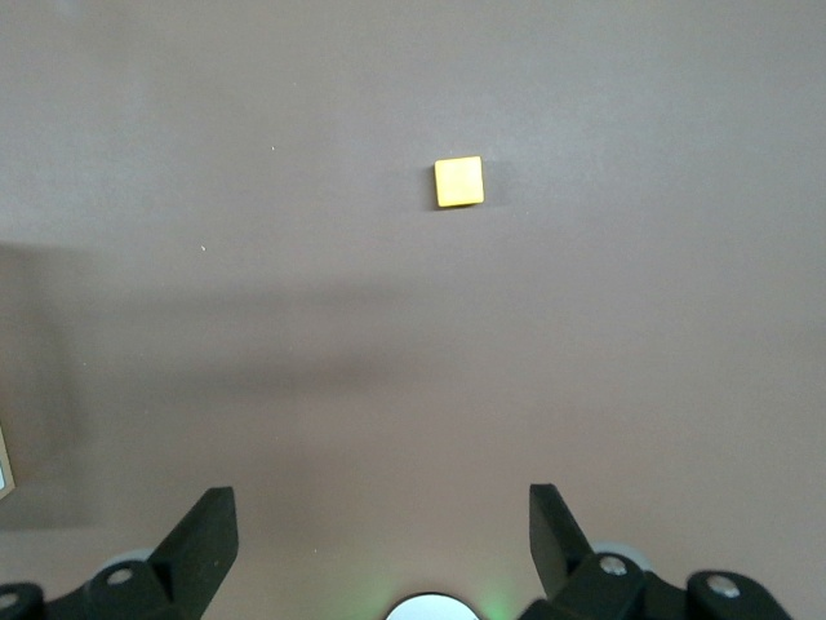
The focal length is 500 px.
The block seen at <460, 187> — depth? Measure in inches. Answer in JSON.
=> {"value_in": 22.0}
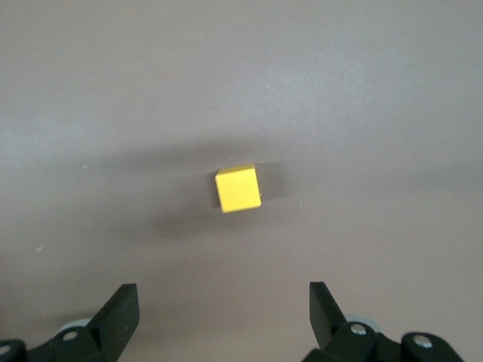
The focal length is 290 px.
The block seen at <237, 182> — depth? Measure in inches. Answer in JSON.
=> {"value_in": 14.8}
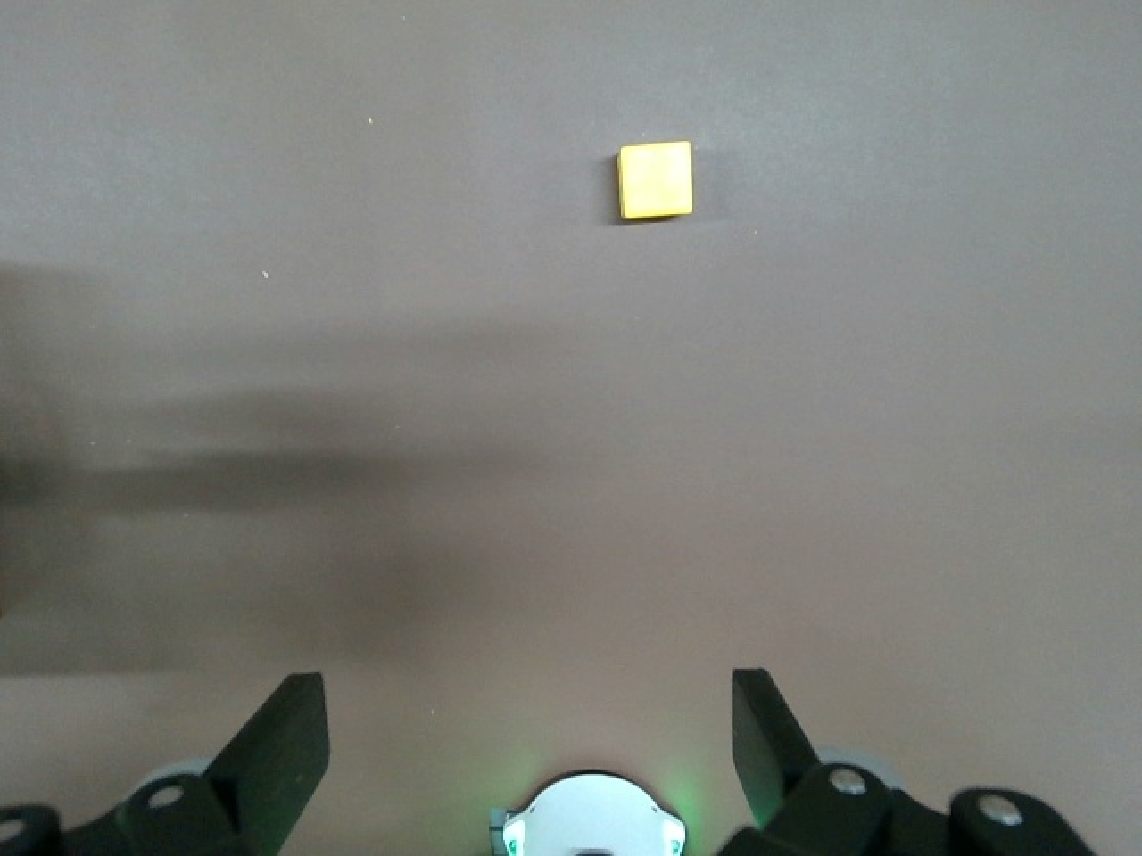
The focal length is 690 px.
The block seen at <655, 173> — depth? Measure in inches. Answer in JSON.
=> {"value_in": 19.8}
